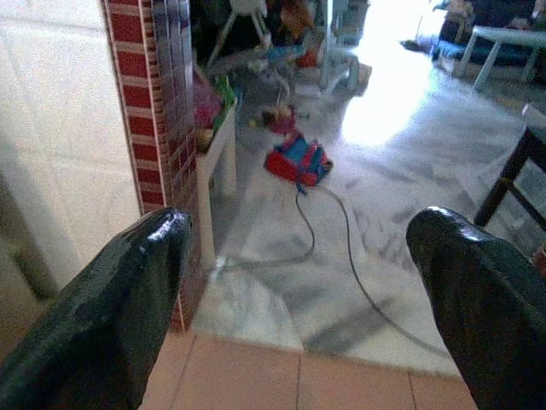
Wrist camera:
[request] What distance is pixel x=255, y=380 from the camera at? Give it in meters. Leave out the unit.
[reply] 0.810
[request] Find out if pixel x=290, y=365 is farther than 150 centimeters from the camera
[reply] No
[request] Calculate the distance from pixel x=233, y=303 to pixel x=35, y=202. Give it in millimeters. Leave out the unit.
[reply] 531
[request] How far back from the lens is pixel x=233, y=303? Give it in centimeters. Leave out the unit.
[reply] 95.3
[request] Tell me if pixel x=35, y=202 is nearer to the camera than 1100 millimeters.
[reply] Yes
